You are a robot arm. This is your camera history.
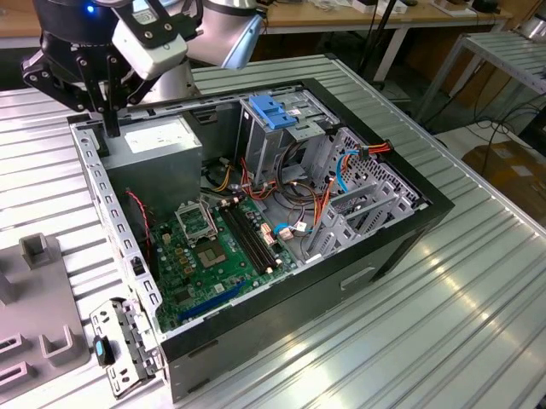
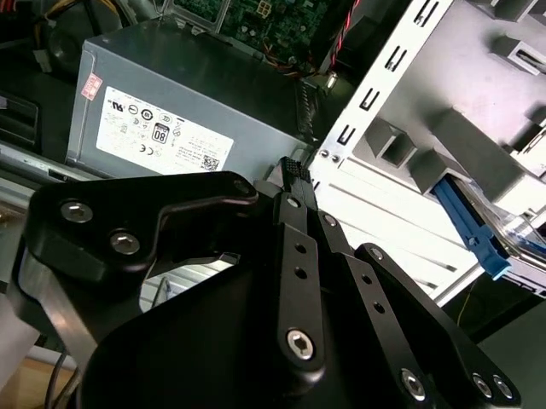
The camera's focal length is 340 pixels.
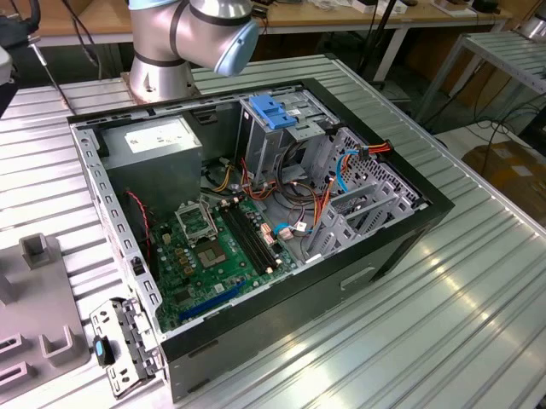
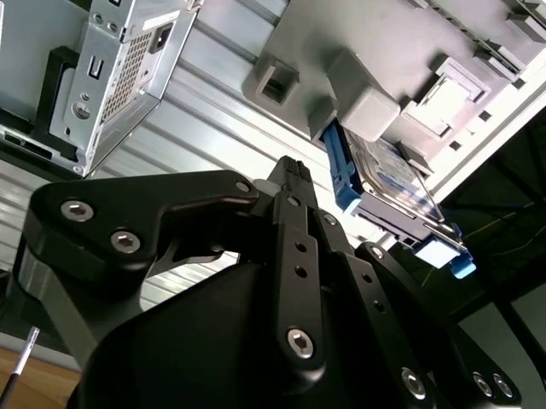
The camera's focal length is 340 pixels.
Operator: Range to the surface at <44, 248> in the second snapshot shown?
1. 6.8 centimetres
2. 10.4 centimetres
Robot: 1.
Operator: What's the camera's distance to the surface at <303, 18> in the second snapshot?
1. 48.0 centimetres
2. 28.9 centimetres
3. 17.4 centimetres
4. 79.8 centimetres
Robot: 2.
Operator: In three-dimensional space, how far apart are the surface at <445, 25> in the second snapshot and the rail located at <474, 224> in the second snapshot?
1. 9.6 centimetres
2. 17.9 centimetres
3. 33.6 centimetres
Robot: 2.
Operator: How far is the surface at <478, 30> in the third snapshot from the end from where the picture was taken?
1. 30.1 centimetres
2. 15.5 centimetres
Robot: 1.
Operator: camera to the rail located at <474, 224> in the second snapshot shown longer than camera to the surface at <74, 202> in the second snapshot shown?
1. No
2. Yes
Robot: 2.
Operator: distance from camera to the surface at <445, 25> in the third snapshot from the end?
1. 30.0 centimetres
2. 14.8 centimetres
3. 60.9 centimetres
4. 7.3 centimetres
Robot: 1.
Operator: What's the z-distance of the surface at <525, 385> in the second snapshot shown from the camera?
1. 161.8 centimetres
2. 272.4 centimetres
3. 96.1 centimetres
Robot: 1.
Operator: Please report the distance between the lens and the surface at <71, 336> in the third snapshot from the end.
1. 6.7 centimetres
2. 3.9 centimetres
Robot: 1.
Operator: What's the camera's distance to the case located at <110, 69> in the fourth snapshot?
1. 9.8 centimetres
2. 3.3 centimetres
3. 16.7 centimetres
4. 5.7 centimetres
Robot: 3.
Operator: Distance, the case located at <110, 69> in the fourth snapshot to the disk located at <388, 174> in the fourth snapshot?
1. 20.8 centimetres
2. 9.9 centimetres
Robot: 1.
